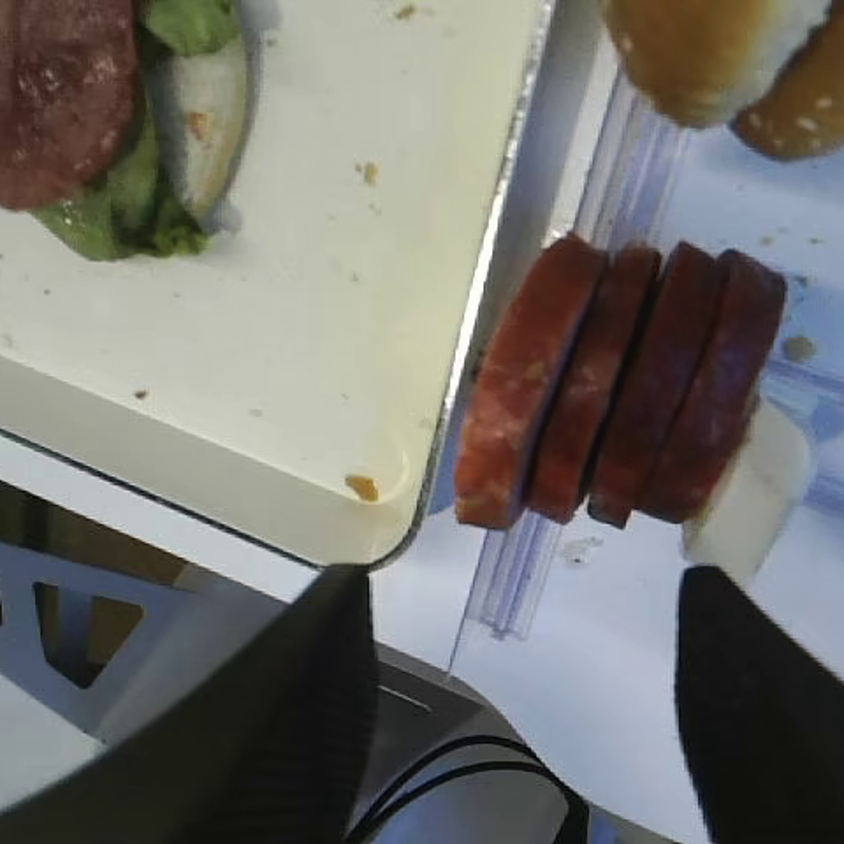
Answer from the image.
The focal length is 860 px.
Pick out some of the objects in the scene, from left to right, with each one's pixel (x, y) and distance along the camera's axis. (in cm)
green lettuce: [134, 208], 22.4 cm
bread bun: [201, 101], 21.9 cm
salami slice: [528, 354], 15.6 cm
salami slice: [582, 401], 16.6 cm
salami slice: [660, 373], 16.5 cm
bread bun: [698, 62], 11.4 cm
salami slice: [709, 428], 16.7 cm

